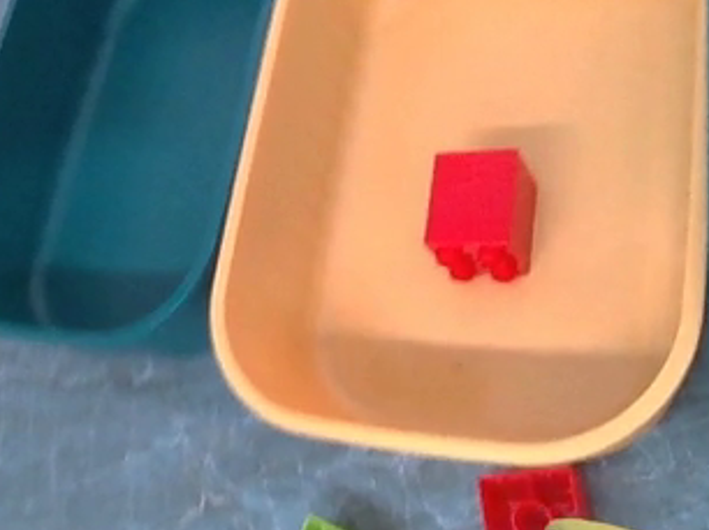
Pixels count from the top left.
How far away does the grey table at 63,438 sit from the point where this was shot, in cm? Answer in a sentence.
Answer: From where the picture was taken, the grey table at 63,438 is about 42 centimeters away.
Are the camera and the red brick at 485,211 separated by more than 20 centimeters?
Answer: yes
Can you tell how much farther the camera is from the surface at 167,38 than from the surface at 647,514, in cm? Answer in a sentence.
Answer: The extra depth of the surface at 167,38 over the surface at 647,514 is 16 centimeters.
Camera distance of the surface at 378,42, in cm? Answer in a sentence.
Answer: The distance between the lens and the surface at 378,42 is 42 centimeters.
need distance the surface at 378,42 to the red brick at 485,211
In cm, please. Answer in a sentence.
Answer: The direct distance between the surface at 378,42 and the red brick at 485,211 works out to 12 centimeters.
The surface at 531,93 and the surface at 119,158: how much farther off is the second one, in cm? Answer in a sentence.
Answer: Relative to the camera, the surface at 119,158 is deeper than the surface at 531,93 by 8 centimeters.
camera to the surface at 605,116 distance pls
In cm, please. Answer in a sentence.
Answer: The surface at 605,116 is at a depth of 36 centimeters.
